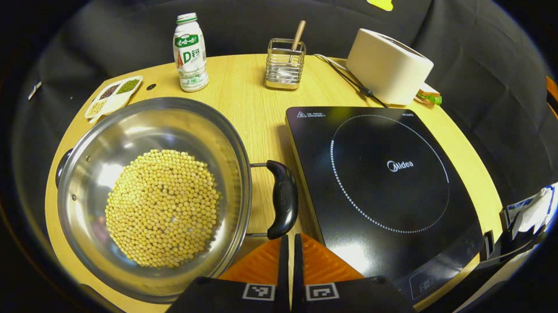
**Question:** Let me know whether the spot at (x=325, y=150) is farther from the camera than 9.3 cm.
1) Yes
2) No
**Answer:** 1

